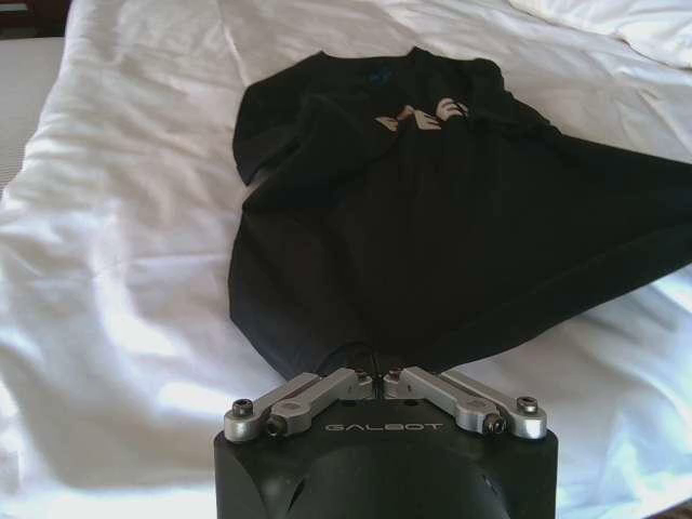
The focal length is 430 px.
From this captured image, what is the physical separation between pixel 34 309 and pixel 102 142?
0.855ft

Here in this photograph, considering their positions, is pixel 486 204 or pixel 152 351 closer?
pixel 152 351

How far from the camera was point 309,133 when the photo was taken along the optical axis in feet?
1.485

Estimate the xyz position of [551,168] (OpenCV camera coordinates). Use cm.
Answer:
(24.1, -11.5, 50.1)

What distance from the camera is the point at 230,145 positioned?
20.15 inches

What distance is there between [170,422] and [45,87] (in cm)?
112.9

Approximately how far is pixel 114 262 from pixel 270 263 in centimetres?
13.9

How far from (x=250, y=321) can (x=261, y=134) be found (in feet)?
0.889

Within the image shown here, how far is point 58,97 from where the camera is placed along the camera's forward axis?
0.615 m

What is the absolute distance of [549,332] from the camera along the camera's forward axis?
0.354m

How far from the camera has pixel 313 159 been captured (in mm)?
438

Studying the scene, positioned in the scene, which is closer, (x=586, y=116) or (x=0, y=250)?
(x=0, y=250)

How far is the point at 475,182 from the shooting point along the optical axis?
1.542 ft

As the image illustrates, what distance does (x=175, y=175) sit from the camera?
0.457 metres

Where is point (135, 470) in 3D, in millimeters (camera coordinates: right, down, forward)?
(-134, 130, 268)

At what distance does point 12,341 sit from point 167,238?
5.48 inches

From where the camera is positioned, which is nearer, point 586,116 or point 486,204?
point 486,204

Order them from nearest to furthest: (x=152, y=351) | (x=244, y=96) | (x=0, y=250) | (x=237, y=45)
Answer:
1. (x=152, y=351)
2. (x=0, y=250)
3. (x=244, y=96)
4. (x=237, y=45)

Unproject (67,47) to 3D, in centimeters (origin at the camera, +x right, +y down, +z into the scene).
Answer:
(-53.8, -42.0, 81.1)

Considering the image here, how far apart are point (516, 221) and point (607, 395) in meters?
0.176

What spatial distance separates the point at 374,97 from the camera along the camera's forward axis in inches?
23.50

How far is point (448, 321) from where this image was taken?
0.342m

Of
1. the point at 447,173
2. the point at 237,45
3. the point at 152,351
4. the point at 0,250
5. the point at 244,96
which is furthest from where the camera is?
the point at 237,45
